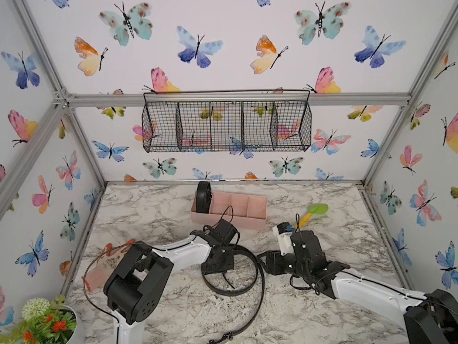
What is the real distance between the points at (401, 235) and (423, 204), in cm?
16.5
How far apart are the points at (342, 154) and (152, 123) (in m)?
0.778
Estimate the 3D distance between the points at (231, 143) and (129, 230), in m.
0.528
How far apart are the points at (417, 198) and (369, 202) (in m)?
0.239
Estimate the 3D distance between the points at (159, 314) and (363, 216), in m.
0.857
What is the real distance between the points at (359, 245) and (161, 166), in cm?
85.8
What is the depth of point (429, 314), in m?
0.479
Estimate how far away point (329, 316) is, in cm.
87.1
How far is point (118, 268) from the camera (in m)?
0.535
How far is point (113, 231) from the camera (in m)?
1.073
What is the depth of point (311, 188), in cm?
122.1
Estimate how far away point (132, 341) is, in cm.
58.6
